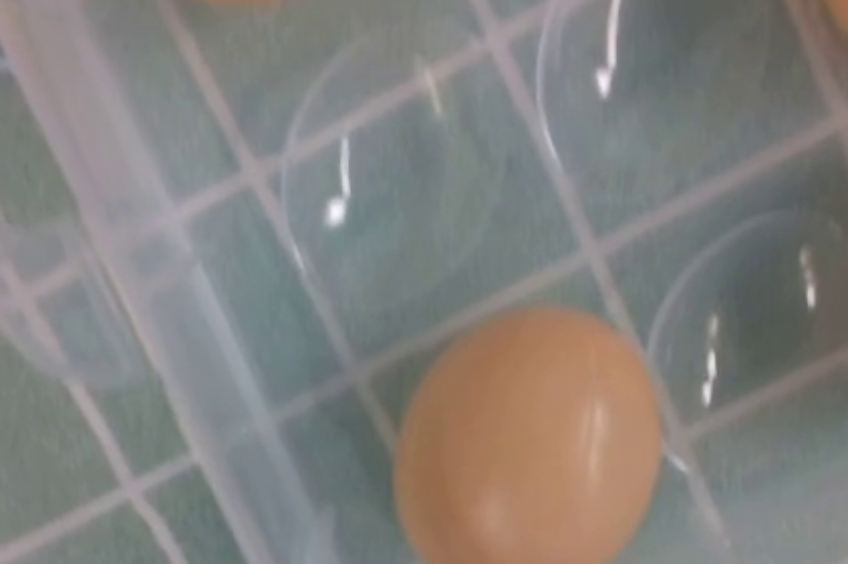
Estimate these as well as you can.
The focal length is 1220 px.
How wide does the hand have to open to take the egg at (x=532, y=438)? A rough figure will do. 5 cm
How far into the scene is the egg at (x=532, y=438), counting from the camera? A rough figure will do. 19 cm
